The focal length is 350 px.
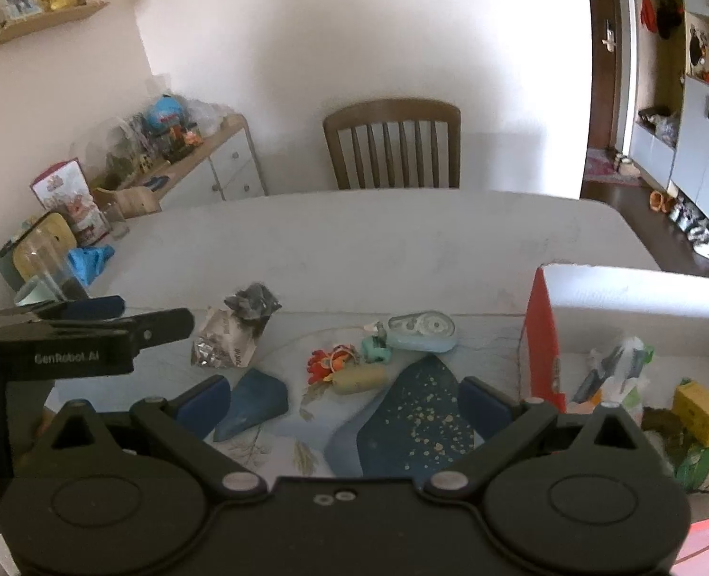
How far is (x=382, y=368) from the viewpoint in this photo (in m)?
0.30

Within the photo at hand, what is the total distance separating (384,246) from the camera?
456 millimetres

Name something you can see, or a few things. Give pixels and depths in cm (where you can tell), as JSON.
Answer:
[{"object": "glass", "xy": [46, 268]}, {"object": "red-and-orange toy", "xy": [328, 360], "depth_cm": 31.8}, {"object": "crumpled foil wrapper", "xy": [226, 341], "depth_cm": 31.8}, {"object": "blue cloth", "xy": [91, 258], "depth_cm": 54.2}, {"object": "printed carton", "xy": [67, 201], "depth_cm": 56.7}, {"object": "blue correction-tape dispenser", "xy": [423, 330], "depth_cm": 31.0}]

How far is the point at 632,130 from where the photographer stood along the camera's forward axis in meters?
1.77

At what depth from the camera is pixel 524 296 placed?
354mm

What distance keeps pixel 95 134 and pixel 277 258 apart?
2.530 ft

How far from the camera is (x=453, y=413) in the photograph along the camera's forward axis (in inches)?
10.61

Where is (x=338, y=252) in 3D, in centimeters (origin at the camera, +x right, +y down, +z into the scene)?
(-2.0, -4.7, 46.3)

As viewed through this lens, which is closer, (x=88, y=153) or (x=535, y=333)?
(x=535, y=333)

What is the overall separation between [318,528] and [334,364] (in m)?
0.27

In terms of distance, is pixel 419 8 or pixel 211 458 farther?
pixel 419 8

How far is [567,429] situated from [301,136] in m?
1.19

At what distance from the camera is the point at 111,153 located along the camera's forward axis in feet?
2.54

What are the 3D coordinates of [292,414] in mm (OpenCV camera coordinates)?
(-54, 111, 294)

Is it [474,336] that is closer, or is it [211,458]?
[211,458]

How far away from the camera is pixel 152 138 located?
93.3 cm

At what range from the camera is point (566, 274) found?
0.24 m

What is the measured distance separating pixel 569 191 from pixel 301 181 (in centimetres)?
98.4
